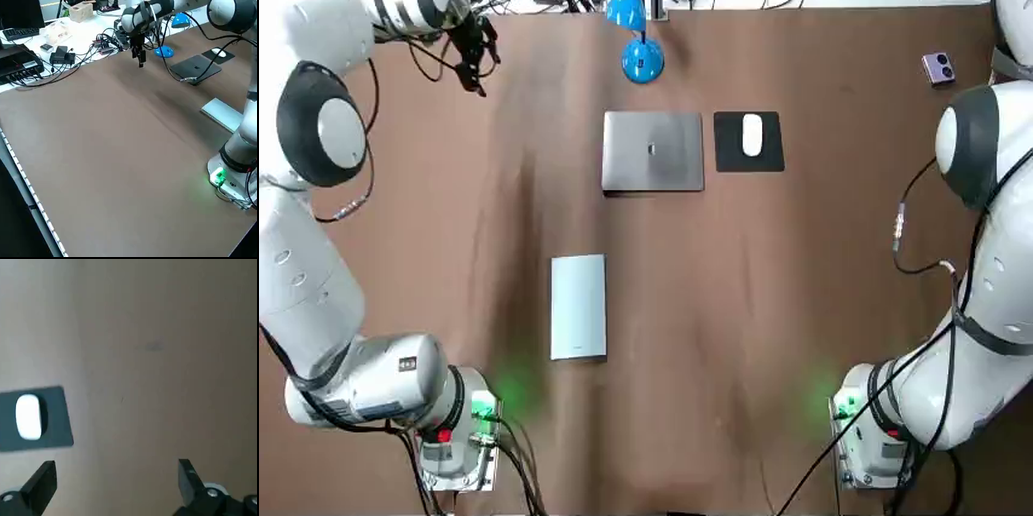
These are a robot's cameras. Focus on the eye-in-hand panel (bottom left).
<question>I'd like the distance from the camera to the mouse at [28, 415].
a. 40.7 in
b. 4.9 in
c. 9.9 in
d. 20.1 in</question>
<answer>d</answer>
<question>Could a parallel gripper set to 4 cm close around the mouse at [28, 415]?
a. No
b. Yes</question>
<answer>a</answer>
